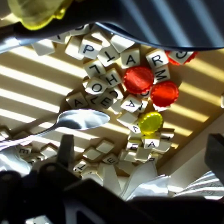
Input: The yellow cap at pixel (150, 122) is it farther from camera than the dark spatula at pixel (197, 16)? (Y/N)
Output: Y.
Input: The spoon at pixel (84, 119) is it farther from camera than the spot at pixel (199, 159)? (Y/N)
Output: N.
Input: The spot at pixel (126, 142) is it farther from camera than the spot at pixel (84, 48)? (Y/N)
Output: Y.
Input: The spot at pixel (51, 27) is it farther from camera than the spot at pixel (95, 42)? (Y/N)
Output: N.
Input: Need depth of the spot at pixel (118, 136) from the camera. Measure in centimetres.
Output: 32.4 cm.
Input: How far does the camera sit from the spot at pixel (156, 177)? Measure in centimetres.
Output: 35.5 cm.
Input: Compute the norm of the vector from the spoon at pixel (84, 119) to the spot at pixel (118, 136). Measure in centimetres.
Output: 6.3 cm.
